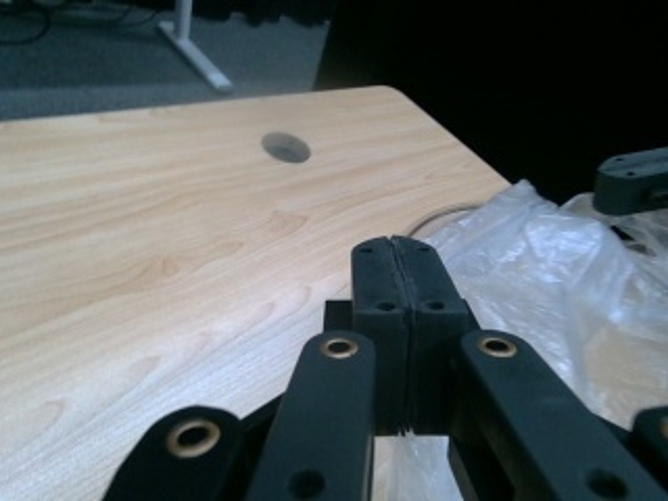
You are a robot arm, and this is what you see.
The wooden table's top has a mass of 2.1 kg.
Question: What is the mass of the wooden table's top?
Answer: 2.1 kg

Question: Pick the farther one: the spot at pixel (389, 40) or the tabletop at (111, 241).
Answer: The spot at pixel (389, 40) is farther.

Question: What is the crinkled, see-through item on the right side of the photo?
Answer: It is a clear plastic bag or sheet.

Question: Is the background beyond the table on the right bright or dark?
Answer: Very dark

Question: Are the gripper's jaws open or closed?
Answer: The gripper is closed, with its two jaws pressed together.

